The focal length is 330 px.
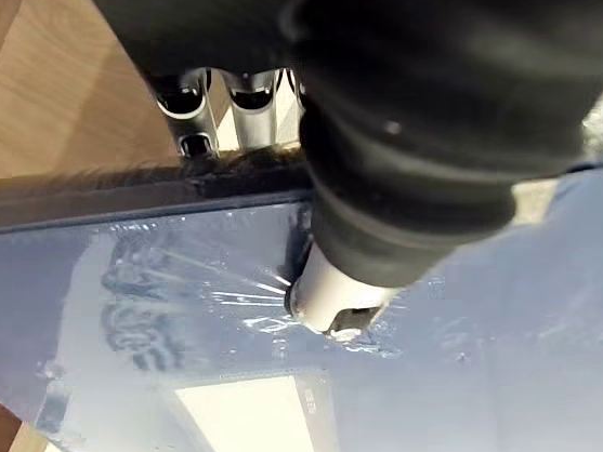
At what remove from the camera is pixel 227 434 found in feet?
0.505

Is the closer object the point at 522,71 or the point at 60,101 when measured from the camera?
the point at 522,71

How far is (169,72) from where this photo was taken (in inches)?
2.92

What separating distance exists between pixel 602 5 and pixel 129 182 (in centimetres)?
10.1

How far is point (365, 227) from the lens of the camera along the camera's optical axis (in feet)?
0.208

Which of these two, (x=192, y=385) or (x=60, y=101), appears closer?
(x=192, y=385)

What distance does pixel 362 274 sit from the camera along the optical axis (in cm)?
7.4

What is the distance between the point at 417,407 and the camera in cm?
13.4

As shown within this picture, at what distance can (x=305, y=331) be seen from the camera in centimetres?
11.1

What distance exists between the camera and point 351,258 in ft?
0.237

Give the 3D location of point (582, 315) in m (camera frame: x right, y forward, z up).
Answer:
(0.088, 0.103, -0.028)

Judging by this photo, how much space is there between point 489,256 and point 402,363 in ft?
0.174

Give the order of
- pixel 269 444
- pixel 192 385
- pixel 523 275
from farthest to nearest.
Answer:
pixel 269 444
pixel 192 385
pixel 523 275

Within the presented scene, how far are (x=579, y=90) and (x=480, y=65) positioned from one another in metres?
0.015

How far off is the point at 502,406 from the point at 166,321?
0.134 metres

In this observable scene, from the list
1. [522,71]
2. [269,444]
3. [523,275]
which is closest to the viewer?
[522,71]

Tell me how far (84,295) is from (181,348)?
0.037m

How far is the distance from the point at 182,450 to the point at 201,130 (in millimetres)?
156

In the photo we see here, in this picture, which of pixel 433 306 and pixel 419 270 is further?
pixel 433 306

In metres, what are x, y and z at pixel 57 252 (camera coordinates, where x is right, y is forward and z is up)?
(-0.071, 0.095, -0.008)

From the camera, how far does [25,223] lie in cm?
9.3

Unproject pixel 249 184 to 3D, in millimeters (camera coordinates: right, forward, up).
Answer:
(-13, 85, 11)

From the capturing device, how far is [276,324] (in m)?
0.109
